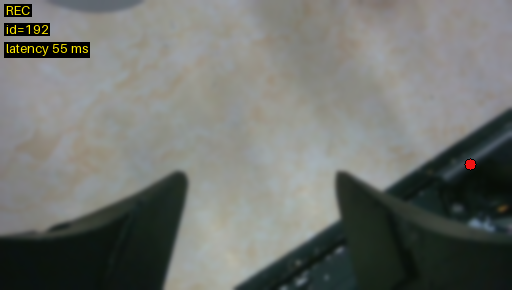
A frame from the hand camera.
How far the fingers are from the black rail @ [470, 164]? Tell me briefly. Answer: About 0.430 m from the black rail @ [470, 164].
